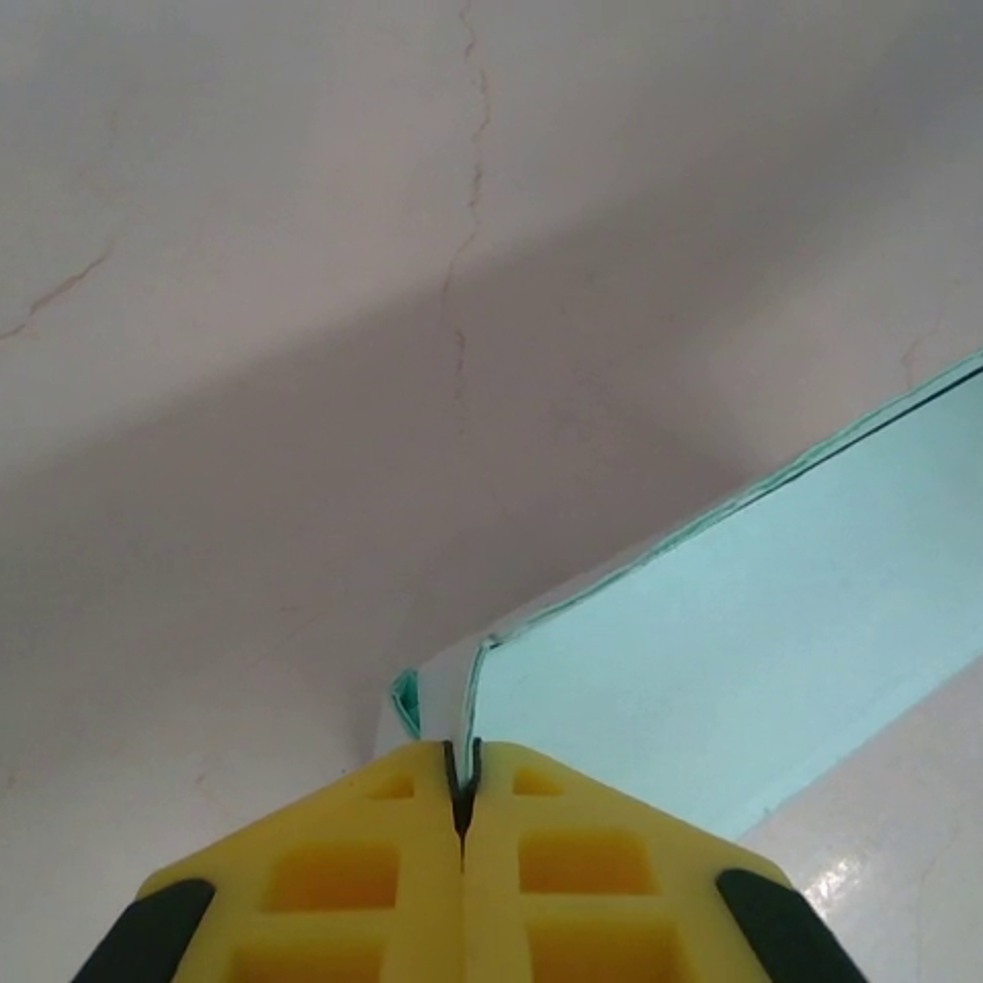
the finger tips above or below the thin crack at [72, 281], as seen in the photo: below
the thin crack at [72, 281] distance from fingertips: 19.8 centimetres
